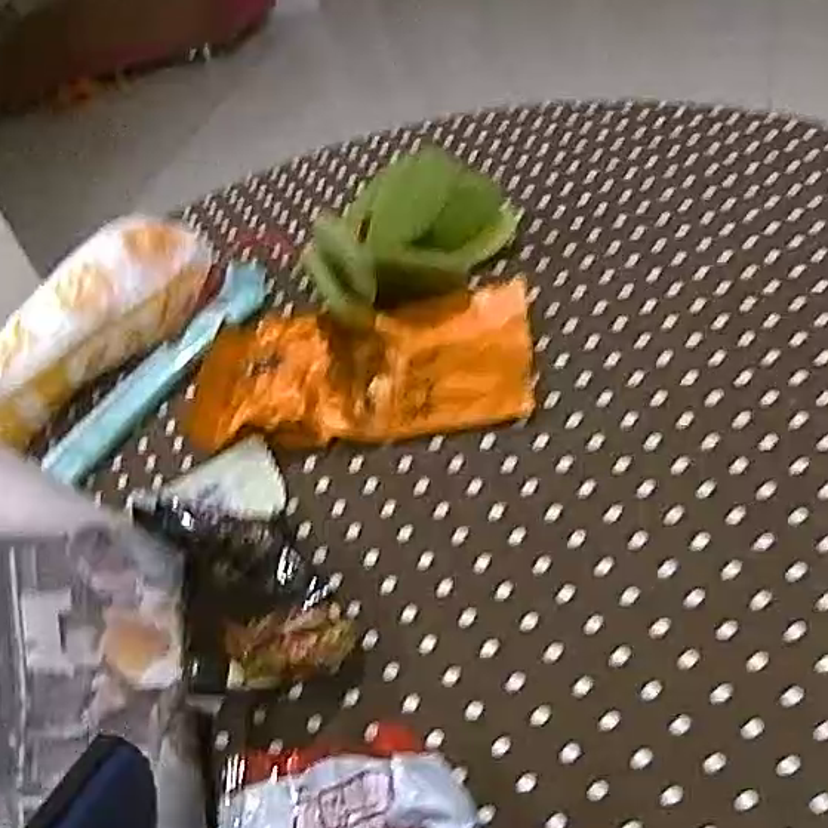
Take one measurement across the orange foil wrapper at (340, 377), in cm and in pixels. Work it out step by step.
Actual size ≈ 11.6 cm
Edges: (188, 402), (530, 348)
Apparent size = √((530 − 188)² + (402 − 348)²) = 346 px
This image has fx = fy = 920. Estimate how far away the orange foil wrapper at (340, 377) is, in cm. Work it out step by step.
Depth = focal length × actual size ÷ apparent size = 920 × 11.6 ÷ 346 = 30.8 cm
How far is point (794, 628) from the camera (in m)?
0.211
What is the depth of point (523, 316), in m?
0.298
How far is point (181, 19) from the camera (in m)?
2.727
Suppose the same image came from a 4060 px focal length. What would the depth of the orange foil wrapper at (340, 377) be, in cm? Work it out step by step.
Depth = focal length × actual size ÷ apparent size = 4060 × 11.6 ÷ 346 = 136.1 cm
